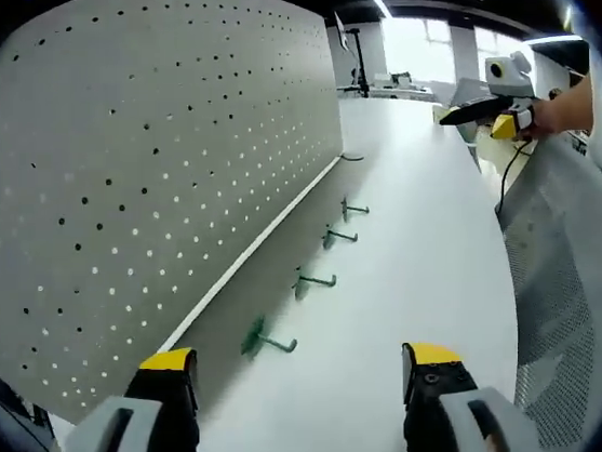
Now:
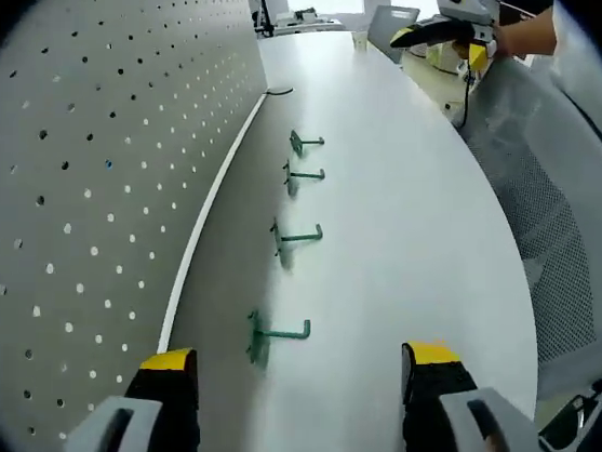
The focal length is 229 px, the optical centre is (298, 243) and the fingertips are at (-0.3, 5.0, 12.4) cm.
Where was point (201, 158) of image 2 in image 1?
[255, 210]
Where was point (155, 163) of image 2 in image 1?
[212, 206]
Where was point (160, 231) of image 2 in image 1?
[203, 258]
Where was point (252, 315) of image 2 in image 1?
[257, 322]
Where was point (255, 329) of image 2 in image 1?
[254, 332]
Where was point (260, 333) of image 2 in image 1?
[257, 336]
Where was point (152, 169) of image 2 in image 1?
[209, 210]
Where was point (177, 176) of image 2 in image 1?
[229, 221]
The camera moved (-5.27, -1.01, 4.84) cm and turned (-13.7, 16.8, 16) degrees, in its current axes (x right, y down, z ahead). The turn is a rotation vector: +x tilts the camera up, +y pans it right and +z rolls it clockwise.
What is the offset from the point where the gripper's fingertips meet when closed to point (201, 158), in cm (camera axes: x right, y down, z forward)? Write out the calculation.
Match in image 1: (255, 210)
Lens distortion: too large to triangulate
Depth ≈ 22.5 cm
Right of the camera ≈ -10.7 cm
Down from the camera ≈ -9.4 cm
From the fingertips = (right, down, depth) - fingertips = (-10.7, -9.4, 22.5) - (-0.3, 5.0, 12.4) = (-10.4, -14.4, 10.1) cm
If I closed now, would that point be between the fingertips? no
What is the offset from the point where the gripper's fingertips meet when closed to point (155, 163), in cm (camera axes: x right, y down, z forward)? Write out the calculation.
Match in image 1: (212, 206)
Lens distortion: too large to triangulate
Depth ≈ 15.4 cm
Right of the camera ≈ -11.8 cm
Down from the camera ≈ -6.6 cm
From the fingertips = (right, down, depth) - fingertips = (-11.8, -6.6, 15.4) - (-0.3, 5.0, 12.4) = (-11.5, -11.6, 3.0) cm
If I closed now, would that point be between the fingertips? no
